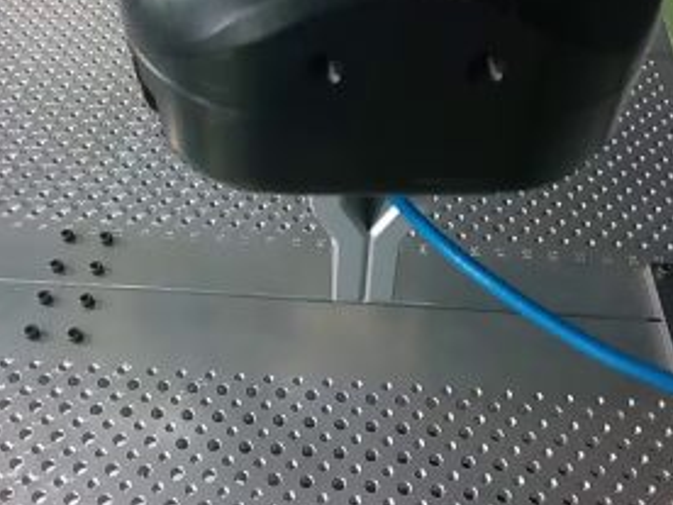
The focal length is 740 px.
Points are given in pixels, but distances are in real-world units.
The straight-line distance between point (515, 196) and point (610, 325) is 13.9 cm.
From the viewpoint of this photo, point (610, 325) is 54.3 cm away.
Point (335, 396) is at a depth of 49.5 cm.
Between point (652, 452) and point (252, 298), the distance is 28.6 cm.
The camera's distance to point (515, 196) comes out to 62.8 cm.
Taking depth into account, point (632, 186) and point (635, 440) are 23.9 cm apart.
Between point (652, 452) and point (632, 186), the one that comes first in depth is point (652, 452).
In this image, the depth of point (252, 298) is roughly 54.6 cm.
